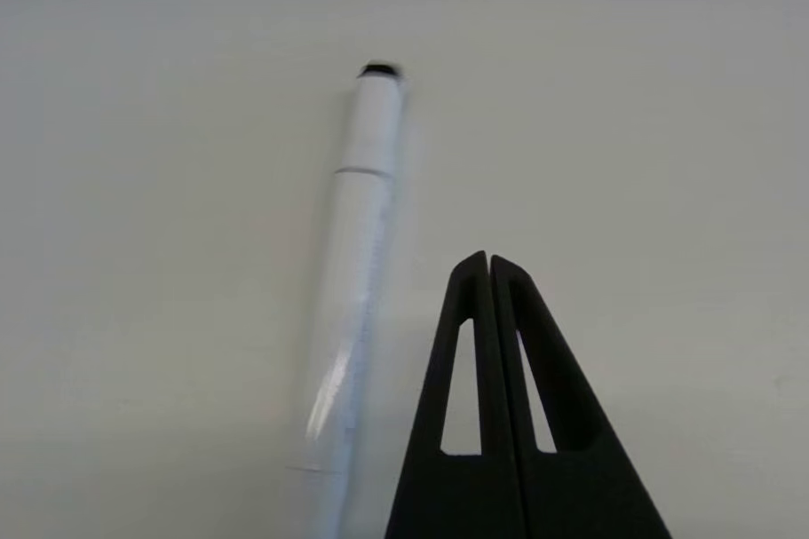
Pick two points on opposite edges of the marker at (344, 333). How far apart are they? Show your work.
Real size: about 1.5 cm
Opposite edges: (312, 329), (364, 337)
Size in pixels = sqrt((364 - 312)^2 + (337 - 329)^2) = 53 px
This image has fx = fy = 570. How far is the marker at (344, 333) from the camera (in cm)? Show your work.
Depth = focal length * real size / size in pixels = 570 * 1.5 / 53 = 16.1 cm
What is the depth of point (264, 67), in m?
0.200
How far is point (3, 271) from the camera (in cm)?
17.5
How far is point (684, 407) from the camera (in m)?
0.170
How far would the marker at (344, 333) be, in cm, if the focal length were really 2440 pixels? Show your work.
Depth = focal length * real size / size in pixels = 2440 * 1.5 / 53 = 69.1 cm
